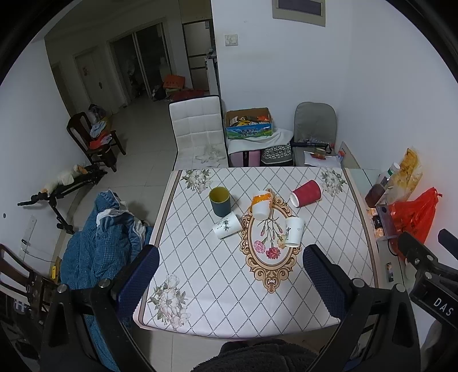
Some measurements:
Looking at the red ribbed paper cup at (305, 193), how wide is it? Looks like 77 millimetres.
